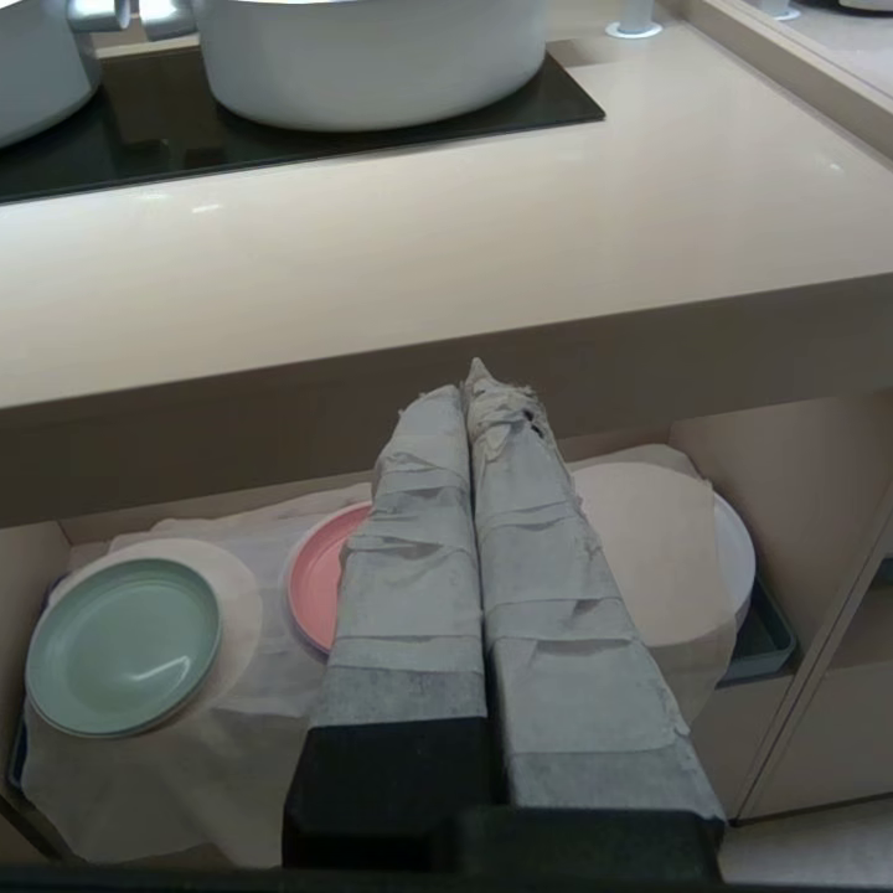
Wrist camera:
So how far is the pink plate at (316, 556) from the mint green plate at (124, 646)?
It comes to 20.9 cm.

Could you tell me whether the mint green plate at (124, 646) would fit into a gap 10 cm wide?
No

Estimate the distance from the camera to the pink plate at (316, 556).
Maybe 84.1 cm.

